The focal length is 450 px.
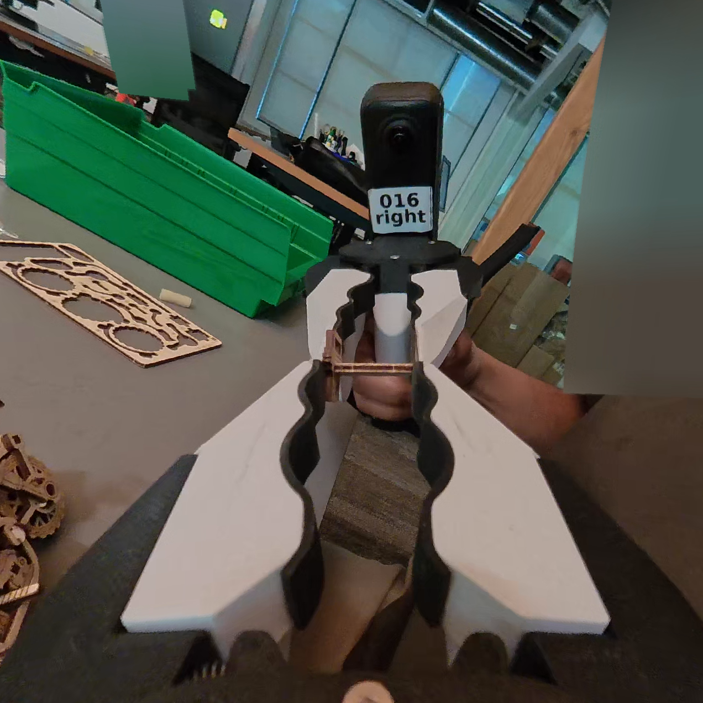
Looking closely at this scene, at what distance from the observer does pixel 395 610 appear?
236mm

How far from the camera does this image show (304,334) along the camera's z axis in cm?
51.0

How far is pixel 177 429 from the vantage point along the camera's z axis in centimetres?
27.0

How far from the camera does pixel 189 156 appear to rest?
0.629 meters

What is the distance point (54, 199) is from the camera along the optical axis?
0.468 metres

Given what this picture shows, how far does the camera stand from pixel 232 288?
1.524 feet

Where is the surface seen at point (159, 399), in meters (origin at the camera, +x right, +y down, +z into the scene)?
(-0.120, 0.033, 0.286)

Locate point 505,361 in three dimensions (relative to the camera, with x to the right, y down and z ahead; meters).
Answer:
(1.583, 0.133, 4.477)

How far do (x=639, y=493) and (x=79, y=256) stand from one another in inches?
17.77

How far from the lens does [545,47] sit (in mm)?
4837

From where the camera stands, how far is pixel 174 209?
0.446m

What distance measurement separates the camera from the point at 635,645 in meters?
0.054

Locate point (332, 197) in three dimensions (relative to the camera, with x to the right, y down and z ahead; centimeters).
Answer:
(-5.5, -50.9, 160.3)

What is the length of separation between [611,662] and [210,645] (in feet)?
0.178
